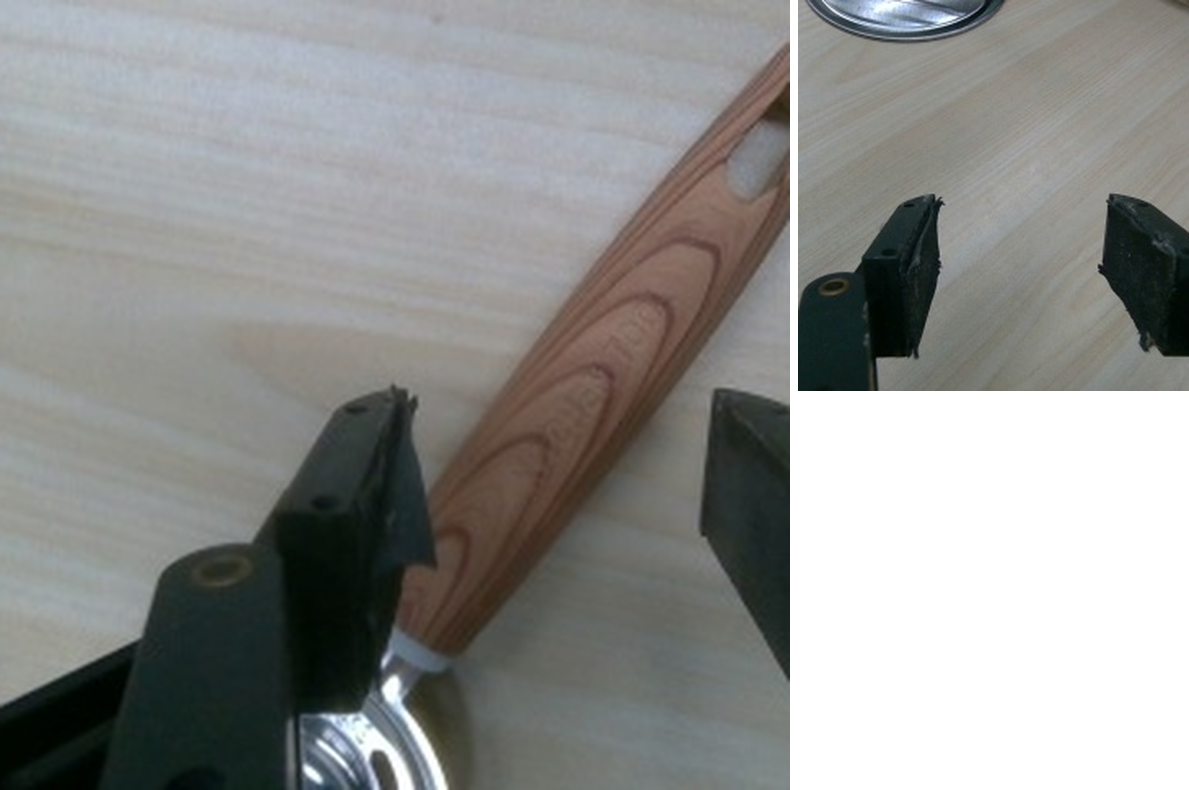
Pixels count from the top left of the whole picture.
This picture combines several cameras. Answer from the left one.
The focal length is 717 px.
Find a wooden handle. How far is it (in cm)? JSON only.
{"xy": [626, 331], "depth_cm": 12.8}
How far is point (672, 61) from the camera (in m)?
0.133
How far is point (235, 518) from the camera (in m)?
0.151
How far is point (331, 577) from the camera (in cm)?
7.2
